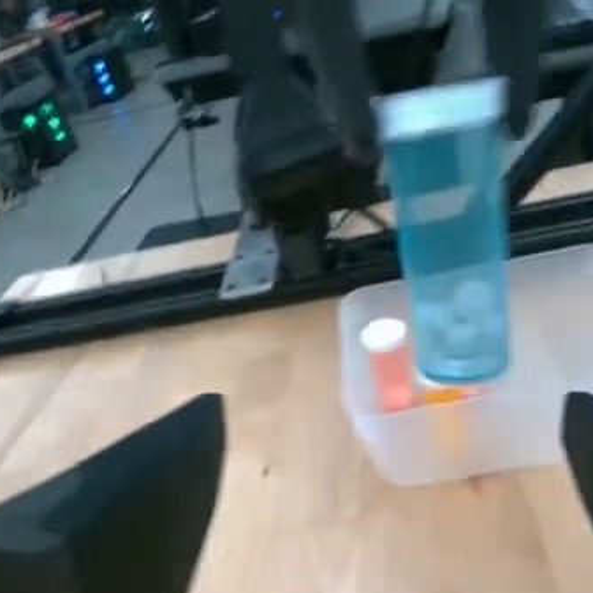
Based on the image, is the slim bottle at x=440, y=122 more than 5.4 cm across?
Nope.
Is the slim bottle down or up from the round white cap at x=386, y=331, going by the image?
Up.
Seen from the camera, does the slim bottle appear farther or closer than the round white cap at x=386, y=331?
Closer.
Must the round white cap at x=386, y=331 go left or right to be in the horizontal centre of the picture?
Left.
